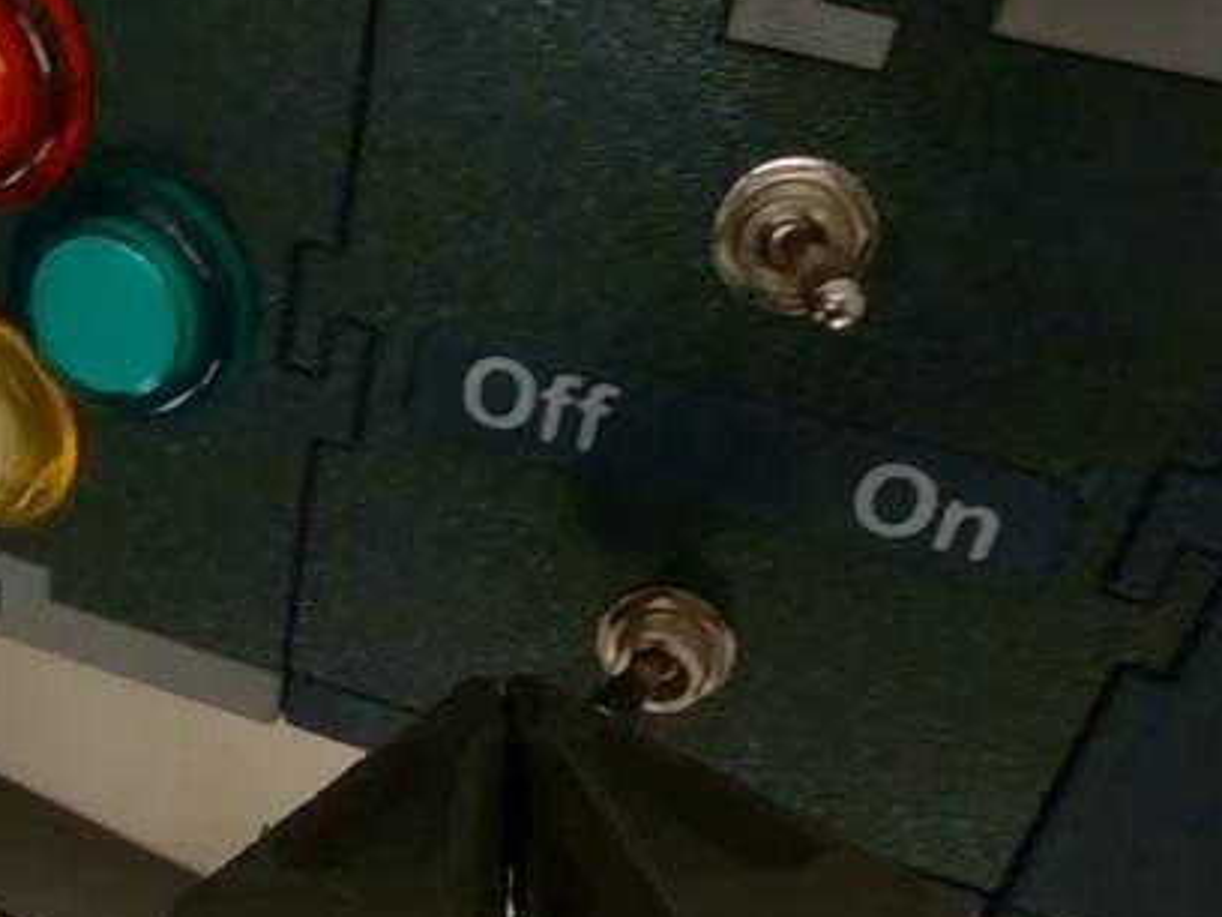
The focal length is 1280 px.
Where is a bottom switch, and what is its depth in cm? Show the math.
Position in the image: (675, 642)
Edges: (594, 650), (738, 650)
Span in pixels = 738 - 594 = 144 px
Physical span ~ 1.8 cm
Depth = focal length * physical span / span in pixels = 1280 * 1.8 / 144 = 16.0 cm
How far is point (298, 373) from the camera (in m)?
0.16
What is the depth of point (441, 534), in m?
0.17
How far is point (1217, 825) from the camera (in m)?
0.15
